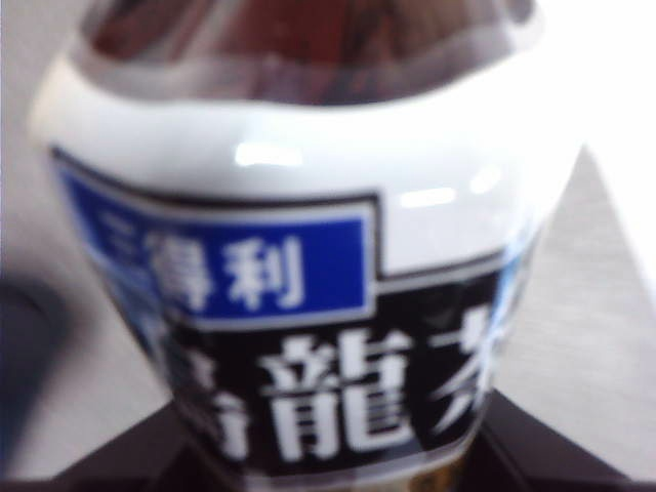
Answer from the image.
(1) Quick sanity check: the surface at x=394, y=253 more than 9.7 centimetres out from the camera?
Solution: No
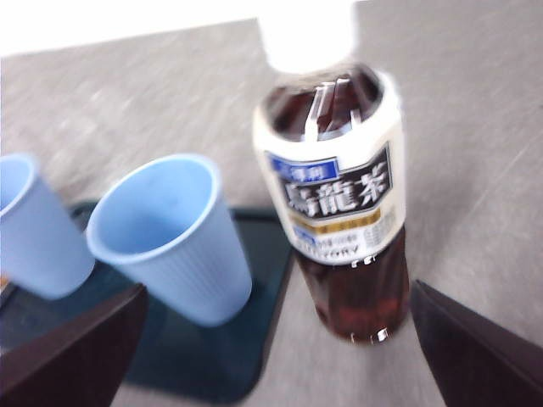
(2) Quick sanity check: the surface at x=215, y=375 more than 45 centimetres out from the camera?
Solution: No
